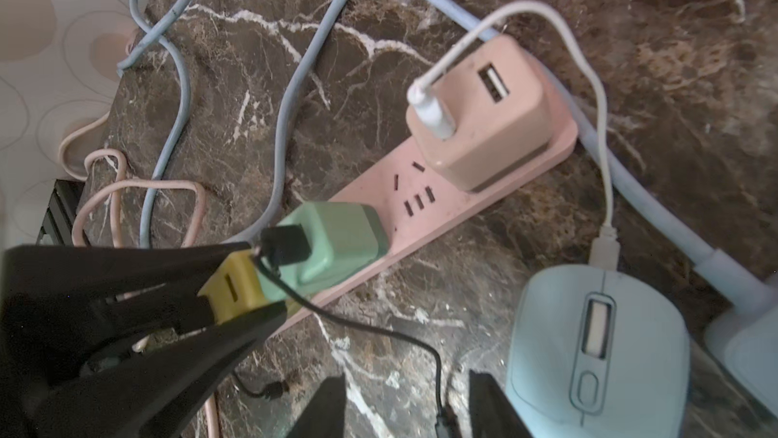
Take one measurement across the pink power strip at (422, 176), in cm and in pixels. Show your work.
Physical span ≈ 4.6 cm
Opposite edges: (402, 142), (453, 227)
Apparent span = sqrt((453 - 402)^2 + (227 - 142)^2) = 99 px
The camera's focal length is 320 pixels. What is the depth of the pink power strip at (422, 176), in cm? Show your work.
Depth = focal length * physical span / apparent span = 320 * 4.6 / 99 = 14.9 cm
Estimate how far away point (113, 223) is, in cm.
32.3
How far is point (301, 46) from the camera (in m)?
0.240
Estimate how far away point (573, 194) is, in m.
0.150
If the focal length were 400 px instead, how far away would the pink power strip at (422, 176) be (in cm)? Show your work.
Depth = focal length * physical span / apparent span = 400 * 4.6 / 99 = 18.6 cm
